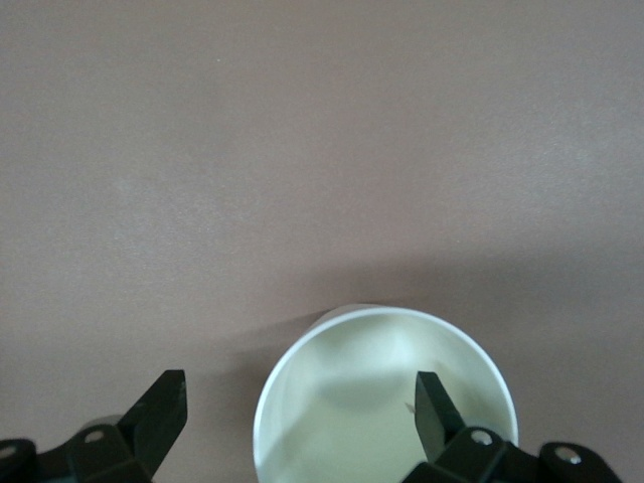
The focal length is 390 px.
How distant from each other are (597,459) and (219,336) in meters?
0.157

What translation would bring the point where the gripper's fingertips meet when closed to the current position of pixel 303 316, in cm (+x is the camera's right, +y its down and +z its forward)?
(-0.1, -2.7, 3.2)

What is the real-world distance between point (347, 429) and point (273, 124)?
152 mm

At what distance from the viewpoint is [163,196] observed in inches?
7.81

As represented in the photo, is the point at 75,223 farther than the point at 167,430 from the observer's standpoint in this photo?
Yes

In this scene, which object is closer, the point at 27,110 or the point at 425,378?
the point at 425,378

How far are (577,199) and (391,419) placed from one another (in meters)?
0.144

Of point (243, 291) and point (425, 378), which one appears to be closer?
point (425, 378)

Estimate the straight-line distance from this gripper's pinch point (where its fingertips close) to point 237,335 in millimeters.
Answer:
49

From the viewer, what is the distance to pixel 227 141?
0.653ft

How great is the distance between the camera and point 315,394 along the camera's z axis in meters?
0.184

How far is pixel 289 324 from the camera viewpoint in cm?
19.6

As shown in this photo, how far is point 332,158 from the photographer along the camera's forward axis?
0.651 ft

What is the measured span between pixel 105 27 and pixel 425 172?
18.2 centimetres

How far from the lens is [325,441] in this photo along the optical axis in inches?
6.55

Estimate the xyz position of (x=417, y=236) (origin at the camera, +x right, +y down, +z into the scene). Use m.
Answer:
(0.046, -0.005, 0.197)

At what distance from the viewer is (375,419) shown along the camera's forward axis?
0.605 feet

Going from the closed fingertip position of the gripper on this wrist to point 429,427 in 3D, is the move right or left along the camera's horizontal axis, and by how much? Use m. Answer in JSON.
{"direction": "right", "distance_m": 0.045}

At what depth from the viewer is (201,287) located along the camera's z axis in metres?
0.197

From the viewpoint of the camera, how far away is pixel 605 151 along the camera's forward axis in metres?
0.197

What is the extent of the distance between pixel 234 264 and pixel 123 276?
0.189ft

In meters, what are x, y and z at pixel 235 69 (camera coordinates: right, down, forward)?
(-0.046, -0.091, 0.200)

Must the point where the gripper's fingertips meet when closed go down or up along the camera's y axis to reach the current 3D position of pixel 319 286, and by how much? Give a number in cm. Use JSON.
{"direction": "up", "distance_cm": 4.2}

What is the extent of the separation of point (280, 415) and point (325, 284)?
0.222 ft

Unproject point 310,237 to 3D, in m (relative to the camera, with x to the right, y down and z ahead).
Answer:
(-0.007, -0.004, 0.197)
